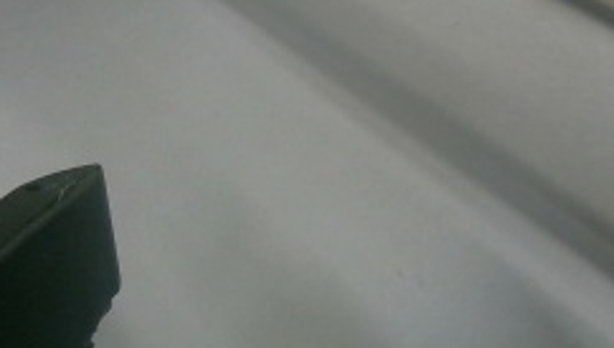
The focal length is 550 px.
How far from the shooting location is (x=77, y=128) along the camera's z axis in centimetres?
15.1

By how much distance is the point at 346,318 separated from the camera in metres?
0.116

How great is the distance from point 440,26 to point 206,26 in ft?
0.228

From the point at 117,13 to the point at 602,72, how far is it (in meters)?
0.144

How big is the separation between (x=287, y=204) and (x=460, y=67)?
0.063 meters

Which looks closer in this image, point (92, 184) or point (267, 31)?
point (92, 184)

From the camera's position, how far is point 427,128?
0.464 feet

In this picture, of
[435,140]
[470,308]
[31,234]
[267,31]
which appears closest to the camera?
[31,234]

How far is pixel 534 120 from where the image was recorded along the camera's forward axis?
0.140 meters

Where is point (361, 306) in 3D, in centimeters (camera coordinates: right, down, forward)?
(1.2, 2.8, 11.7)

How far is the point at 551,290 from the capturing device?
11.5 centimetres

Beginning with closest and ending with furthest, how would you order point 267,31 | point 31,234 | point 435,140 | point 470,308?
1. point 31,234
2. point 470,308
3. point 435,140
4. point 267,31

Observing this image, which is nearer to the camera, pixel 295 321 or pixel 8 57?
pixel 295 321

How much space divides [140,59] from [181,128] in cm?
3.0

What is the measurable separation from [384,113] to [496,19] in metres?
0.049

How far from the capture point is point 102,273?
0.086 meters

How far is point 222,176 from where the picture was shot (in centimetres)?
13.8

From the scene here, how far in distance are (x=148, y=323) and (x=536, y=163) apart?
3.85 inches

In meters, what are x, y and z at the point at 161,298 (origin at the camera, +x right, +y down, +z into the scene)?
(-0.032, 0.027, 0.122)

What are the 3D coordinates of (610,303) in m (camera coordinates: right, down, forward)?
(0.064, 0.027, 0.112)

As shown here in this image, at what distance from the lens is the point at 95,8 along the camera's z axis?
0.580 ft

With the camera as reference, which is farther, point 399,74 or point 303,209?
point 399,74

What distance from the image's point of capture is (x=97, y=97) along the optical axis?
156 millimetres
